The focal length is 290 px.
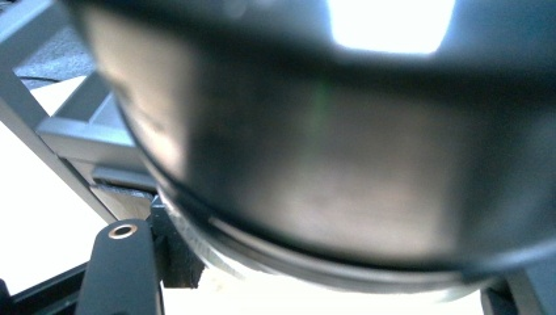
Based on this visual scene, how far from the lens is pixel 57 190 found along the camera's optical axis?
0.294 meters

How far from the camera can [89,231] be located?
0.272 m

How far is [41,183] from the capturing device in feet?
0.966

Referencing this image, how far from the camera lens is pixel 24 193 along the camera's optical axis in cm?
28.5

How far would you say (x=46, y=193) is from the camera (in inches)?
11.41

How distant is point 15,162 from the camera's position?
11.83 inches

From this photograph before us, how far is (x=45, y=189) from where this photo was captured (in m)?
0.292

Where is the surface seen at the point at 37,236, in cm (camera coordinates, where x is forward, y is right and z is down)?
(26.5, -22.6, 7.4)

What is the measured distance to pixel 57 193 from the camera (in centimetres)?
29.3

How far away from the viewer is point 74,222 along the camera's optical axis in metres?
0.276
